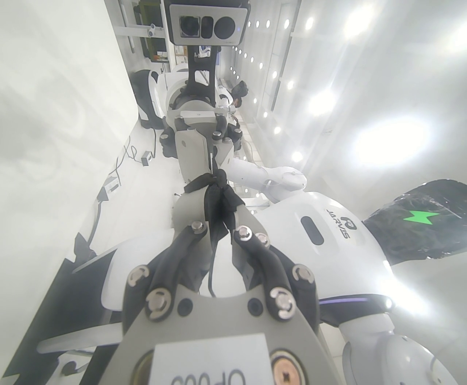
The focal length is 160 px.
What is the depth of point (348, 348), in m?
0.33
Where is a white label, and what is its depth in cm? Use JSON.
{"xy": [239, 360], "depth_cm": 4.7}
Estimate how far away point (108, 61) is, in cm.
44.2
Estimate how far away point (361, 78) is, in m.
3.41
